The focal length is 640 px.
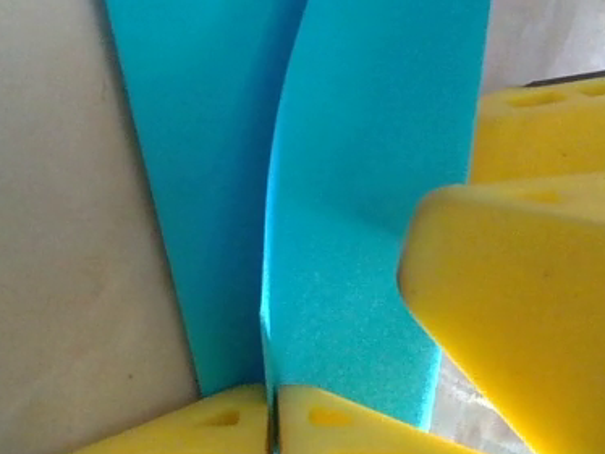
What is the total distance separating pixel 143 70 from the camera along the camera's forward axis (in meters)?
0.066

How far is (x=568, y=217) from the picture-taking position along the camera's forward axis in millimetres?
66

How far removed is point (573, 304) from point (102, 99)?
0.171 feet

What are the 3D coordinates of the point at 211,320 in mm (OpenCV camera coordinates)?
(-12, 12, 84)

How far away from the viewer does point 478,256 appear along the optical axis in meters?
0.073

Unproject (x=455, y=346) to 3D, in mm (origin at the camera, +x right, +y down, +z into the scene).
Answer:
(18, 14, 77)

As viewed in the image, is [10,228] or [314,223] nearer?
[10,228]

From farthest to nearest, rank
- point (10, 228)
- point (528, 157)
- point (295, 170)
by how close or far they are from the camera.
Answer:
point (528, 157) > point (295, 170) > point (10, 228)

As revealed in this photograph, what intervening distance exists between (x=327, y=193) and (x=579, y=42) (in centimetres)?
13.2

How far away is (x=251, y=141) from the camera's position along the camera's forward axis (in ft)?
0.252

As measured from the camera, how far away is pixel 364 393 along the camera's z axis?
0.101 meters

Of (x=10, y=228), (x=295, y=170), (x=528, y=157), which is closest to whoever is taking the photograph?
(x=10, y=228)

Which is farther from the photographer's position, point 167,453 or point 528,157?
point 528,157

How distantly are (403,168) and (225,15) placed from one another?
34 mm

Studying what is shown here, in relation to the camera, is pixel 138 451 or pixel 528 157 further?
pixel 528 157

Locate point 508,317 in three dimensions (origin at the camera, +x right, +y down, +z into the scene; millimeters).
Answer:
(22, 10, 70)

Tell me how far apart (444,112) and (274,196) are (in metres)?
0.027

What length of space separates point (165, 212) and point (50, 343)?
19mm

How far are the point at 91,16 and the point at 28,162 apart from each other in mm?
16

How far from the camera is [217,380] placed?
88 millimetres

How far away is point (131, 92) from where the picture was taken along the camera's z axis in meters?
0.066

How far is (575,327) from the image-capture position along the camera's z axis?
0.214ft

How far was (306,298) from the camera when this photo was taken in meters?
0.089
